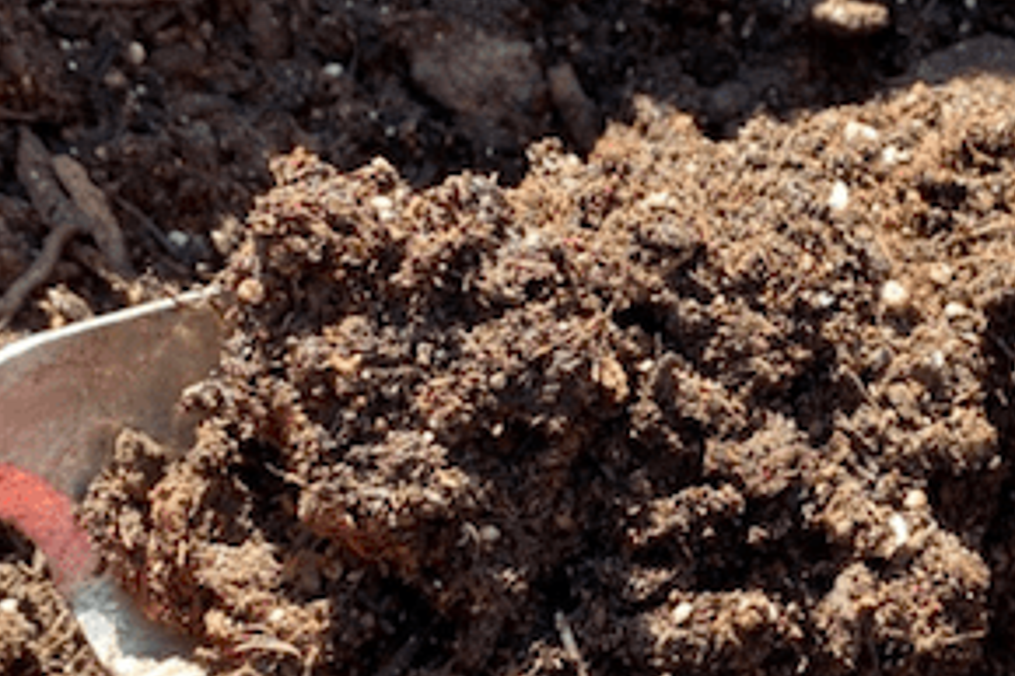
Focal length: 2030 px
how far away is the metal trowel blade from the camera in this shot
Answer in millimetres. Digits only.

265

